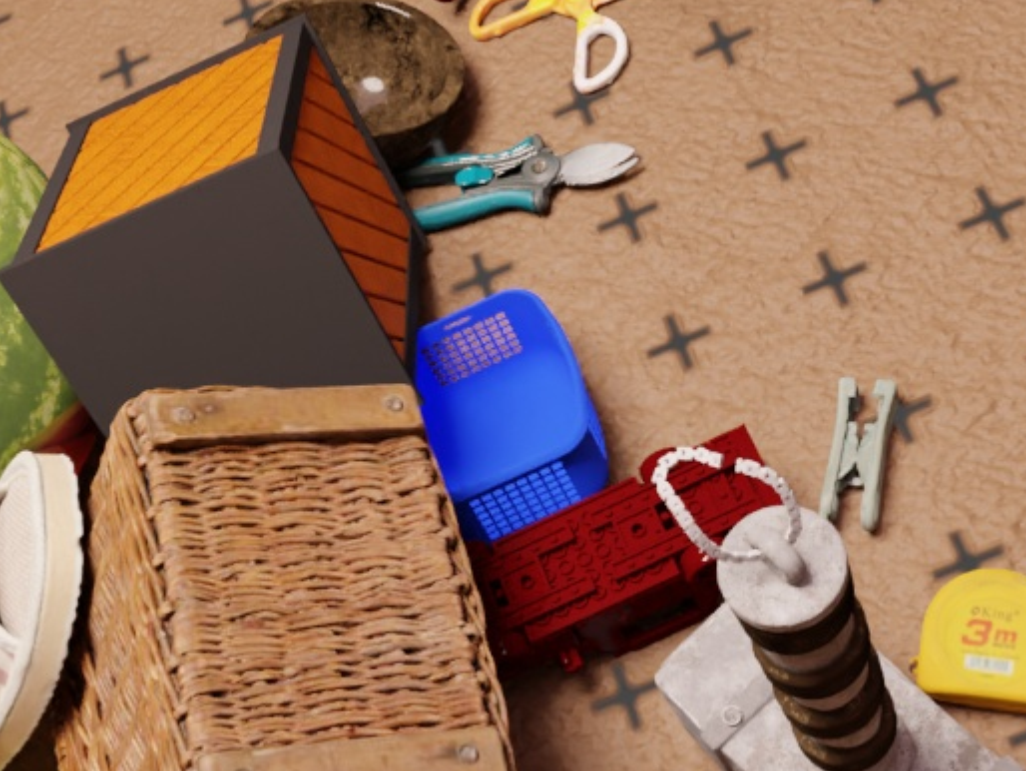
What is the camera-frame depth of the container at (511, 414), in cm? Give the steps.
Edge pixels: (464, 308), (544, 519)
Real size across the view ≈ 10.9 cm
Size in pixels = √((544 - 464)² + (519 - 308)²) = 226 px
Focal length ≈ 1830 px
Depth = focal length · real size / size in pixels = 1830 · 10.9 / 226 = 88.3 cm
